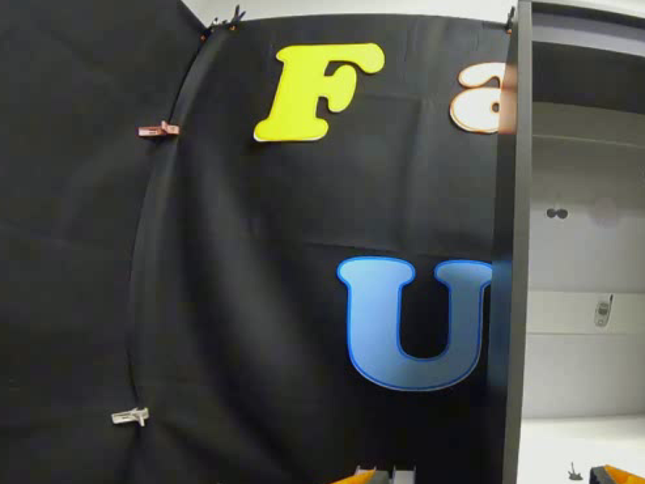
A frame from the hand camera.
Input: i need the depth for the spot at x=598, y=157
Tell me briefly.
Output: Approximately 55.1 cm.
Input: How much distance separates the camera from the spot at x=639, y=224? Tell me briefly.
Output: It's roughly 51.5 cm from the lens.
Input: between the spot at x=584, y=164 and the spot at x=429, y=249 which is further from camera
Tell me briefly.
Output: The spot at x=429, y=249 is the farther one.
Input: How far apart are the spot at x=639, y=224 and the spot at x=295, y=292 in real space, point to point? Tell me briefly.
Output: It comes to 64.6 cm.
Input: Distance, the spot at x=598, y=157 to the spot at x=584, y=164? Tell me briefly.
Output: It comes to 3.0 cm.
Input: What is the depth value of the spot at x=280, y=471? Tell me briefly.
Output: The spot at x=280, y=471 sits about 79.5 cm away.
